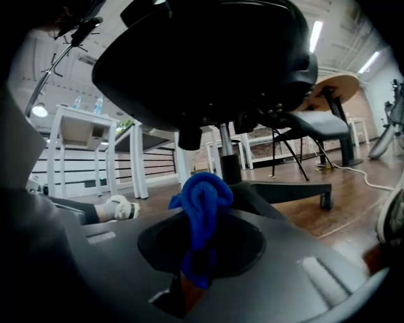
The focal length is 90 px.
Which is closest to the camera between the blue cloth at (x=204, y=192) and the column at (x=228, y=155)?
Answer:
the blue cloth
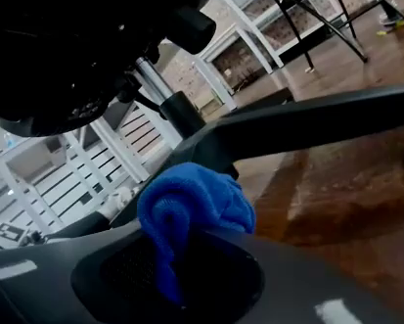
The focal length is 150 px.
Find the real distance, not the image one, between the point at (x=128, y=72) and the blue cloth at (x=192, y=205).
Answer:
10.7 inches
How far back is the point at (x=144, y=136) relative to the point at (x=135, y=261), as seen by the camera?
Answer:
99.0 inches
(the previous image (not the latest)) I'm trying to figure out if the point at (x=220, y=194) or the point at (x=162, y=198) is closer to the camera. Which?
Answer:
the point at (x=220, y=194)
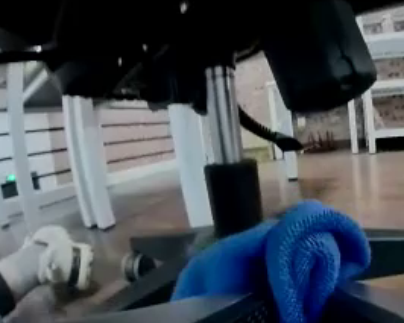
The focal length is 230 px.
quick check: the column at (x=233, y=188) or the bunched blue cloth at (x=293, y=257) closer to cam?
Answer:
the bunched blue cloth
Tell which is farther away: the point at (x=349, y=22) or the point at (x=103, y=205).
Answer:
the point at (x=103, y=205)
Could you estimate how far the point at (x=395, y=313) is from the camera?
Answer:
1.9 inches
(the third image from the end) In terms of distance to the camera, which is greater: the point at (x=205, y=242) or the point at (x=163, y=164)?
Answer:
the point at (x=163, y=164)
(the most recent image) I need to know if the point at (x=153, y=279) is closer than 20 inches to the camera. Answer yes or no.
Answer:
yes
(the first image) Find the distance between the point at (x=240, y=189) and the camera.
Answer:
7.3 inches
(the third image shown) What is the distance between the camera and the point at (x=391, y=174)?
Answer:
32.0 inches
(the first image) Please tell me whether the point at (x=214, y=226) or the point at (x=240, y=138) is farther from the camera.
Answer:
the point at (x=240, y=138)
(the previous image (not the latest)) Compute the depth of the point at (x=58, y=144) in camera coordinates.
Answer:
31.8 inches
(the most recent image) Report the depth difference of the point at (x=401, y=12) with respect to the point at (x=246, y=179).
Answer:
45.8 inches
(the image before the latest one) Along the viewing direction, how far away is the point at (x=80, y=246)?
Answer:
1.9 inches
